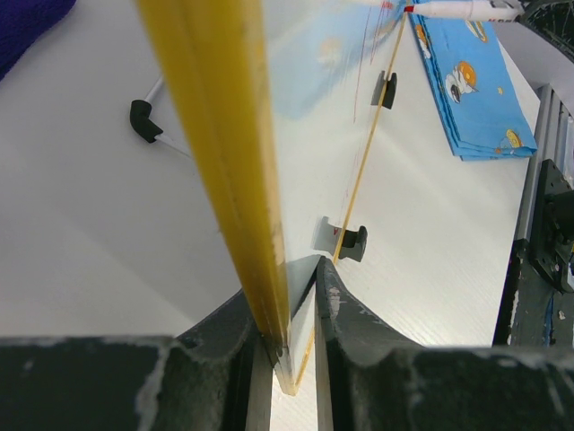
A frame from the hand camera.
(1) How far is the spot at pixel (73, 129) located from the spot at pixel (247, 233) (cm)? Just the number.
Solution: 18.7
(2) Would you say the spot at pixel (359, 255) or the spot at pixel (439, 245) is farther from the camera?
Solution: spot at pixel (439, 245)
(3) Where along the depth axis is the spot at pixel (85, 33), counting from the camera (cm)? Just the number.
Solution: 23.0
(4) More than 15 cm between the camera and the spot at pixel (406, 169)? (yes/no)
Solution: yes
